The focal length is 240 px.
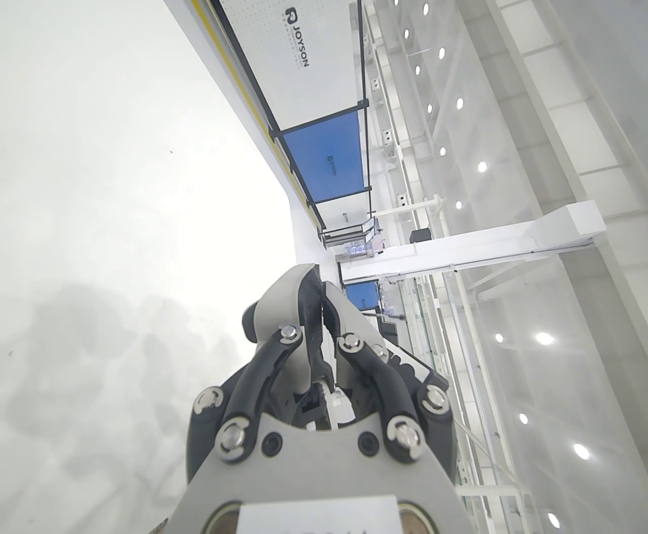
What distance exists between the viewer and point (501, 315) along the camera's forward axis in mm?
3706

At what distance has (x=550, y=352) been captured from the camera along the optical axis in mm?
2930

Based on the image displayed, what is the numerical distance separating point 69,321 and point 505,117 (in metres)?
4.567

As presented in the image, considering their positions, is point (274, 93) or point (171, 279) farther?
point (274, 93)

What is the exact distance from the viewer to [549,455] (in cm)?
296.0

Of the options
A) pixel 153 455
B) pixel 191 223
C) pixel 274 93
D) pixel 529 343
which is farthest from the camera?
pixel 529 343

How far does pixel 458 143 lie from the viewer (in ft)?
12.824

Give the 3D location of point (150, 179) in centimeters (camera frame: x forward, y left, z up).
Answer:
(23.2, 17.4, 10.5)

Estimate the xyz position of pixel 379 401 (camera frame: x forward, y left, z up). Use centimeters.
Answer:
(7.0, -1.8, -3.7)

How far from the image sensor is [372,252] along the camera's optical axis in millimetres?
4237

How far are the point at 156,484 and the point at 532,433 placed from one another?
4.898 m

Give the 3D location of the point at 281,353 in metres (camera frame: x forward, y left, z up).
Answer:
(0.085, 0.014, -0.027)

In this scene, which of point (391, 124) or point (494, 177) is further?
point (391, 124)

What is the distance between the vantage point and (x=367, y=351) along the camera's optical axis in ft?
0.279

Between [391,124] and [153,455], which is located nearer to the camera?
[153,455]

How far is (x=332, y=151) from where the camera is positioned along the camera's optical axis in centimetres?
272.0

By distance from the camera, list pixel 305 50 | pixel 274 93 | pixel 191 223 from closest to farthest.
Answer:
1. pixel 191 223
2. pixel 305 50
3. pixel 274 93

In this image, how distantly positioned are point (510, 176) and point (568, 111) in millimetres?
840

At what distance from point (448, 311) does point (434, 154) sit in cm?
317.8

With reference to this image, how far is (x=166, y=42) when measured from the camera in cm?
27.8

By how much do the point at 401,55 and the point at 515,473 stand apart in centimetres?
802.7

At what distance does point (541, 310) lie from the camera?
3.013 metres

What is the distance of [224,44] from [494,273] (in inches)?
174.81
